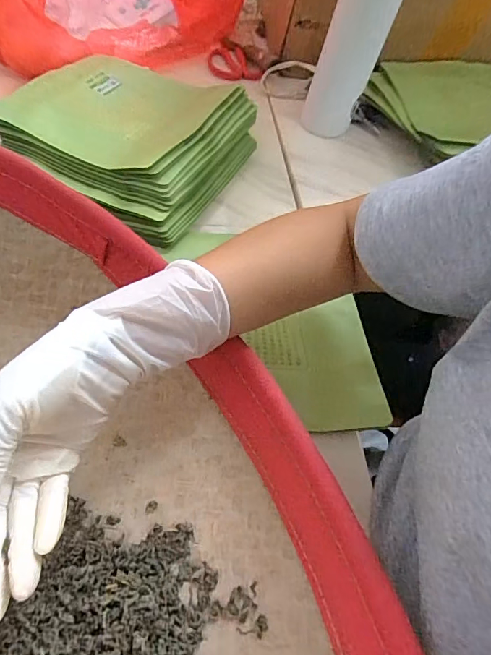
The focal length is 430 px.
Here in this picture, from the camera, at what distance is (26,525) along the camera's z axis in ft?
0.67

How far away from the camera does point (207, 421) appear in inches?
13.16

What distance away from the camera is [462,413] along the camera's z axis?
0.831 feet

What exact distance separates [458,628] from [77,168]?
47.7 cm

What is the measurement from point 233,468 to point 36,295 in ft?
0.70

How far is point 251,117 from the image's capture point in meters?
0.54

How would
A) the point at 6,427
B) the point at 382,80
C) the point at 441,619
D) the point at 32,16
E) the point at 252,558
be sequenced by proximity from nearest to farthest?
the point at 6,427
the point at 441,619
the point at 252,558
the point at 32,16
the point at 382,80

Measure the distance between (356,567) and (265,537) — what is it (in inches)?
2.42

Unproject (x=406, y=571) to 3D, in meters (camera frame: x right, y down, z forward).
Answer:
(0.096, 0.154, 0.301)

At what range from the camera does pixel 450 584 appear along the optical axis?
0.24 meters

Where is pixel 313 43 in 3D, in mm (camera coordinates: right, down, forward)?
(93, -433, 664)

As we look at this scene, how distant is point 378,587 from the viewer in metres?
0.26

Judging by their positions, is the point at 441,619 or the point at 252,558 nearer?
the point at 441,619

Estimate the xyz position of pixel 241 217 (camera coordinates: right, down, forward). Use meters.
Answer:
(-0.011, -0.130, 0.505)

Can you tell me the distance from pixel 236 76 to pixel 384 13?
0.24m

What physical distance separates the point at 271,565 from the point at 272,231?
0.739 ft

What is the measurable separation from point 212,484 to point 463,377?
17.7 cm

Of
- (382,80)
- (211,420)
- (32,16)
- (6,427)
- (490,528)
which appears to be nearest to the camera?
(6,427)

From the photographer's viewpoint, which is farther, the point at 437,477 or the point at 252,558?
the point at 252,558

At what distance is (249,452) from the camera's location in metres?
0.32

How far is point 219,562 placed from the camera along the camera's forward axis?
294mm

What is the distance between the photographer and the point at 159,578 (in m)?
0.28

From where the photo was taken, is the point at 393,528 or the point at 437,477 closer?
the point at 437,477
